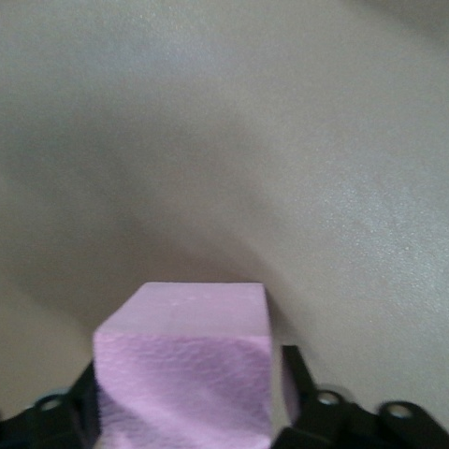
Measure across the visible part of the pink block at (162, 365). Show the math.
True size ~ 5.7 cm
Edges: (94, 365), (270, 365)
Size in the image = 270 - 94 = 176 px
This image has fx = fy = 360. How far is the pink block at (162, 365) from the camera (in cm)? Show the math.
Depth = focal length * true size / size in the image = 360 * 5.7 / 176 = 11.7 cm
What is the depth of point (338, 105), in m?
0.16
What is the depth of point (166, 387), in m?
0.12
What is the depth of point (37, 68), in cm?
17.1
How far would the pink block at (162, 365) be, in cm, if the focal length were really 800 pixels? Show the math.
Depth = focal length * true size / size in the image = 800 * 5.7 / 176 = 25.9 cm
